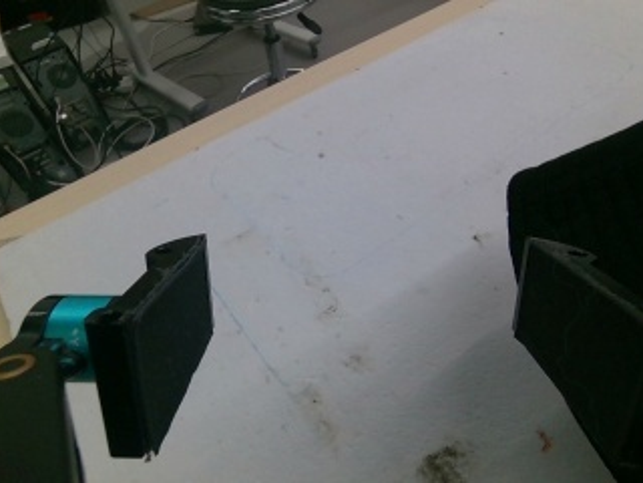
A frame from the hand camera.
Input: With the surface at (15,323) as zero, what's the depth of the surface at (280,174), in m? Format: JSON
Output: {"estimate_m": 0.070}
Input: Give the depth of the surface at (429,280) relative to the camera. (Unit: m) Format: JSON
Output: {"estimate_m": 0.295}
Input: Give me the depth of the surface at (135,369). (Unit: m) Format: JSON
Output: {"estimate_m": 0.070}
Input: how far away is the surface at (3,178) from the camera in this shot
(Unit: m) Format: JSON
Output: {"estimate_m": 1.387}
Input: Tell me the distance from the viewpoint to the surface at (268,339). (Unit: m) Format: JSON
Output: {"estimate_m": 0.281}
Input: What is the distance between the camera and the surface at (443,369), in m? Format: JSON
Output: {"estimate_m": 0.254}
